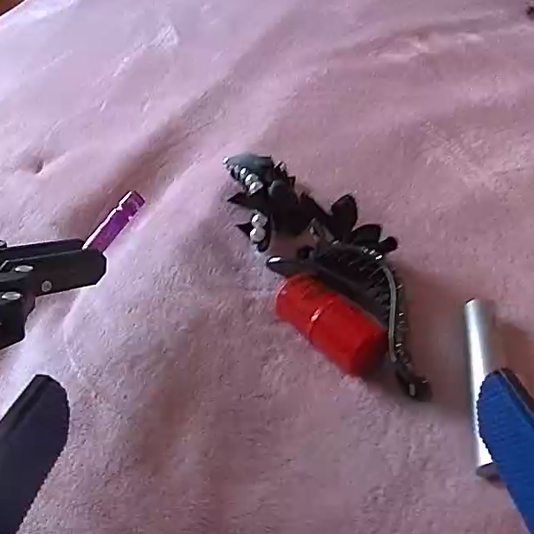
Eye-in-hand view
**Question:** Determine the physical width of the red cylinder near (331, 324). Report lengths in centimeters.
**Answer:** 2.6 cm

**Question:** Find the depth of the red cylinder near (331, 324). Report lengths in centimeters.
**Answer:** 23.0 cm

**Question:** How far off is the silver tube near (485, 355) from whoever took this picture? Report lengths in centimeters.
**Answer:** 21.2 cm

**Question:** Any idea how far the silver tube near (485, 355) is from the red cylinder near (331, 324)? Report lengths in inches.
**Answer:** 2.7 in

